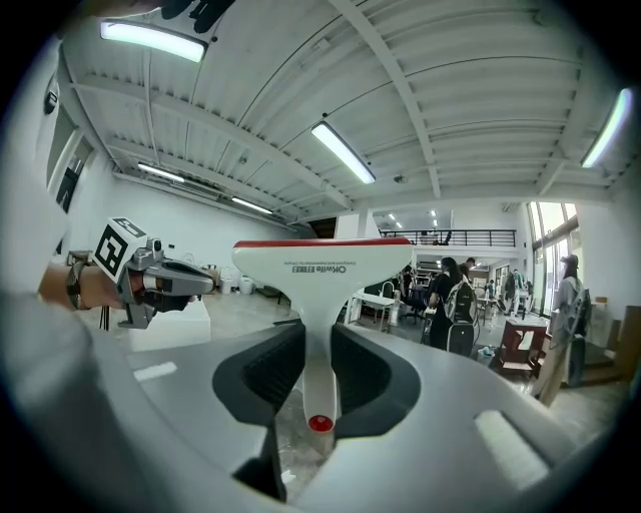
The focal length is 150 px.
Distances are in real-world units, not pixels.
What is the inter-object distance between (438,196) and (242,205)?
17.310 feet

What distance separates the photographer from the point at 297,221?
4.99 m

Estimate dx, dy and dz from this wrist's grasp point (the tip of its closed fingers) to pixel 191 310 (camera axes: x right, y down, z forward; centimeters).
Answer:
(-124.7, 53.2, 107.5)

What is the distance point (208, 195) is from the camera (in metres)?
3.62

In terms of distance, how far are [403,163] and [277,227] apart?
4.79 m

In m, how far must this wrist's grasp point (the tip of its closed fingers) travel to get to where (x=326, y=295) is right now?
0.02

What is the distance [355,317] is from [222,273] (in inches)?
160.80

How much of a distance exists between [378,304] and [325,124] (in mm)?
2694

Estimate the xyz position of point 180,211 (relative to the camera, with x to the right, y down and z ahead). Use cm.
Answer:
(-411.2, -115.7, 351.8)

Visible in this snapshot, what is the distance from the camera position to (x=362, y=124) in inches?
56.97

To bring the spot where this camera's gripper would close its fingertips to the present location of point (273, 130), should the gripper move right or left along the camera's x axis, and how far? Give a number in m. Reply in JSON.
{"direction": "left", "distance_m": 0.612}

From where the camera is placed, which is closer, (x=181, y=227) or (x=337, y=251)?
(x=337, y=251)

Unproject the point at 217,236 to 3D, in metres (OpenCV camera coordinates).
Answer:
(-3.235, -0.443, 4.325)

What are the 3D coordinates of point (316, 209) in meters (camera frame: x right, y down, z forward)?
(-0.064, -1.190, 4.324)

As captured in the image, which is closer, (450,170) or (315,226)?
(450,170)

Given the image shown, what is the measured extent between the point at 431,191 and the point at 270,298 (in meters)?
5.06

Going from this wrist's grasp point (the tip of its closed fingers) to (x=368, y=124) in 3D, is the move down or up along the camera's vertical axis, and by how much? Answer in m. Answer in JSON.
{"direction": "up", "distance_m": 1.523}

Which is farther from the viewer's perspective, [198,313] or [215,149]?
[215,149]

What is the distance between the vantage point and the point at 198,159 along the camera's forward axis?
236.1 centimetres

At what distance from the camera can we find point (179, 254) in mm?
3536

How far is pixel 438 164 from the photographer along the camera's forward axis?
1646mm

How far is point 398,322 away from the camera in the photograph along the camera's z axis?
2.83 m

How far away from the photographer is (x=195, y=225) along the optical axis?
3.86 m

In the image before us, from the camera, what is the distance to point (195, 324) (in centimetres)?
103.0

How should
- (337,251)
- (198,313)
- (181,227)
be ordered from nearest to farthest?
(337,251) → (198,313) → (181,227)

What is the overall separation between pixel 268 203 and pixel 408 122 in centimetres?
361.7

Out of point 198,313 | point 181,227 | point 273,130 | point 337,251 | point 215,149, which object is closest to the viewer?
point 337,251
